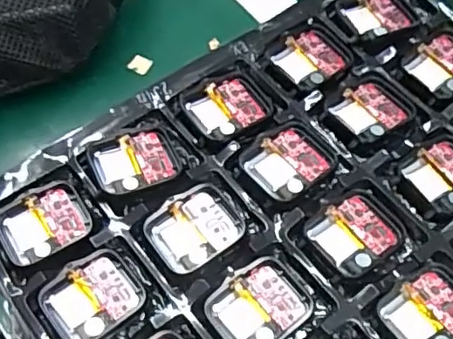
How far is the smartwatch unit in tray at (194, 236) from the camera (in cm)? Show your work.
Edges: (156, 254), (233, 203)
True size ≈ 4.4 cm
Size in the image = √((233 - 156)² + (254 - 203)²) = 92 px
Focal length ≈ 590 px
Distance = focal length × true size / size in the image = 590 × 4.4 / 92 = 28.2 cm
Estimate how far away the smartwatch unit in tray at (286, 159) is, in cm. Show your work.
Edges: (256, 187), (313, 138)
True size ≈ 3.8 cm
Size in the image = √((313 - 256)² + (187 - 138)²) = 75 px
Distance = focal length × true size / size in the image = 590 × 3.8 / 75 = 29.9 cm
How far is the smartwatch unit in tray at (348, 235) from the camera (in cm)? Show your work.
Edges: (327, 205), (381, 262)
True size ≈ 3.7 cm
Size in the image = √((381 - 327)² + (262 - 205)²) = 79 px
Distance = focal length × true size / size in the image = 590 × 3.7 / 79 = 27.6 cm
